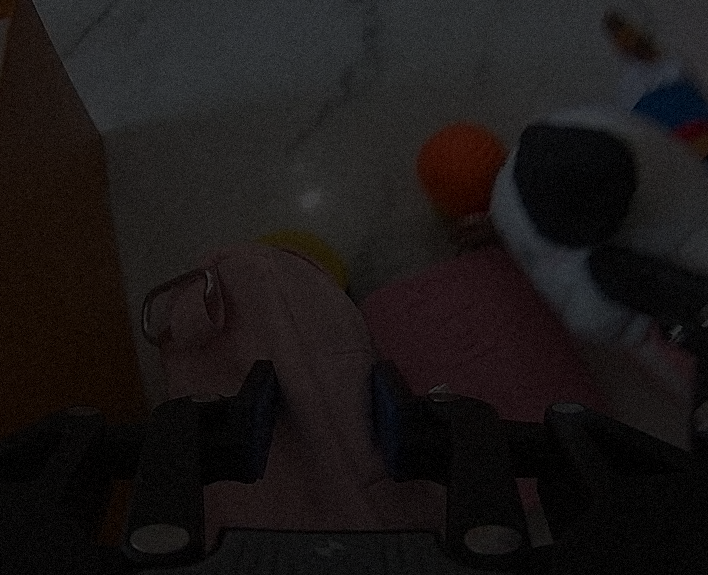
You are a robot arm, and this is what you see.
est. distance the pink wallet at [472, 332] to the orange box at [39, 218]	16.4 centimeters.
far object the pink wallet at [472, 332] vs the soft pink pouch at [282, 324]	The pink wallet.
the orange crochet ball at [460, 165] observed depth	22.7 centimeters.
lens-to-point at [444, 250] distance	25.7 centimeters.
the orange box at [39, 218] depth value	17.3 centimeters.
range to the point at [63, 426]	8.7 centimeters.
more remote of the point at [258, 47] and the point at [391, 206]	The point at [258, 47].
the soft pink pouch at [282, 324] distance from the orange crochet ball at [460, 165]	11.5 centimeters.
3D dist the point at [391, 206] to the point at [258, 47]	16.4 centimeters.
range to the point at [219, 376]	16.0 centimeters.
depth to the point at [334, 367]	14.8 centimeters.
